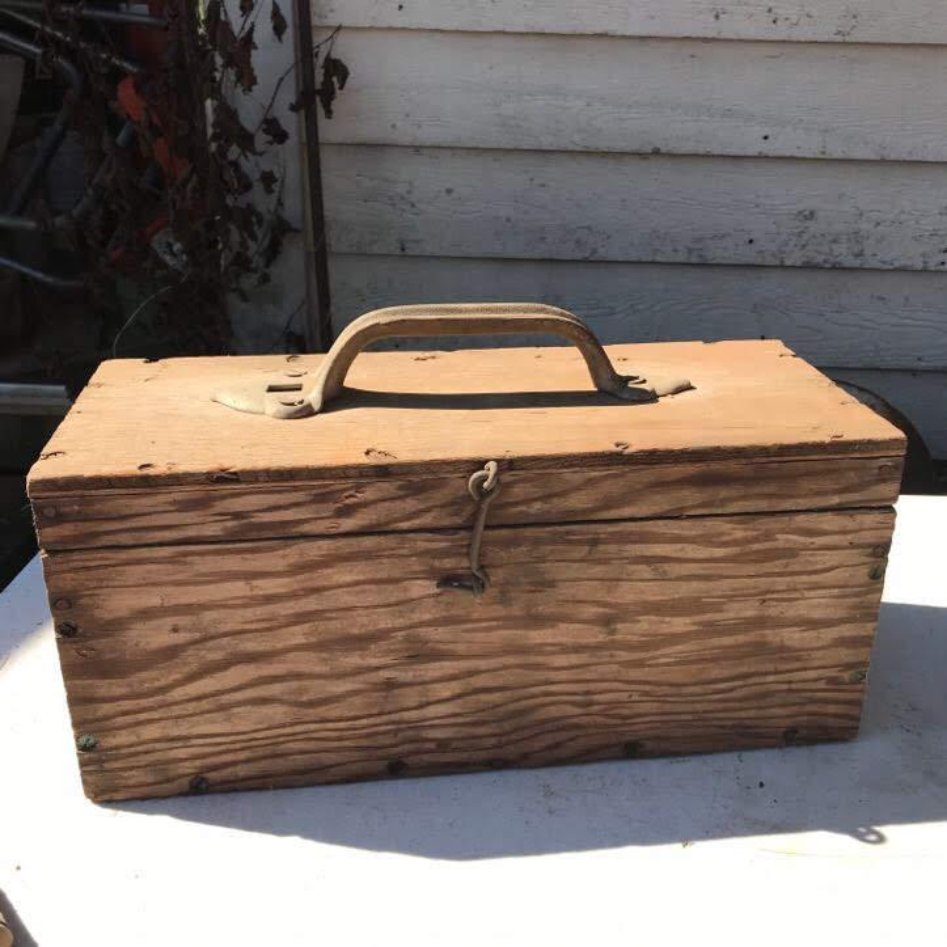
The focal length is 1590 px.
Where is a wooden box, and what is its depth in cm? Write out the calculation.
Pixel: (383, 574)
Opposite edges: (49, 580), (887, 528)
Size in the image = sqrt((887 - 49)^2 + (580 - 528)^2) = 840 px
Physical size ≈ 37.3 cm
Distance = focal length * physical size / size in the image = 1590 * 37.3 / 840 = 70.6 cm
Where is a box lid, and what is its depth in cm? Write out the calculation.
Pixel: (448, 439)
Opposite edges: (36, 465), (900, 432)
Size in the image = sqrt((900 - 36)^2 + (465 - 432)^2) = 865 px
Physical size ≈ 37.6 cm
Distance = focal length * physical size / size in the image = 1590 * 37.6 / 865 = 69.1 cm
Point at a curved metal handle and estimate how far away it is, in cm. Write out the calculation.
Pixel: (438, 326)
Opposite edges: (214, 397), (685, 381)
Size in the image = sqrt((685 - 214)^2 + (397 - 381)^2) = 471 px
Physical size ≈ 21.2 cm
Distance = focal length * physical size / size in the image = 1590 * 21.2 / 471 = 71.6 cm
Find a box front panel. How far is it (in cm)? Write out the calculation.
Pixel: (464, 654)
Opposite edges: (64, 673), (876, 614)
Size in the image = sqrt((876 - 64)^2 + (673 - 614)^2) = 814 px
Physical size ≈ 36.5 cm
Distance = focal length * physical size / size in the image = 1590 * 36.5 / 814 = 71.3 cm
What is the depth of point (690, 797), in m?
0.720
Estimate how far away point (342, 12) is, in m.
1.045
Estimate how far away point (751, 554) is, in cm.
71.0
